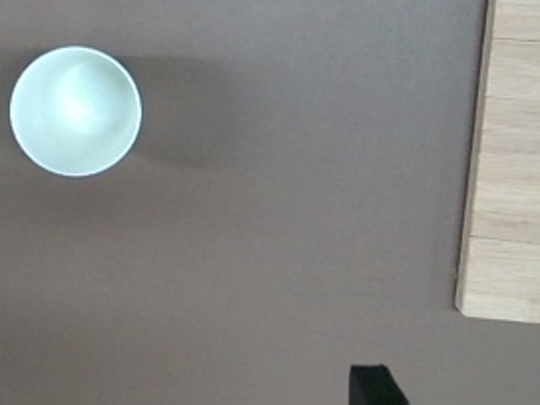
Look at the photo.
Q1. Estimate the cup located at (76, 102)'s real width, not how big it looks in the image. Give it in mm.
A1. 85 mm.

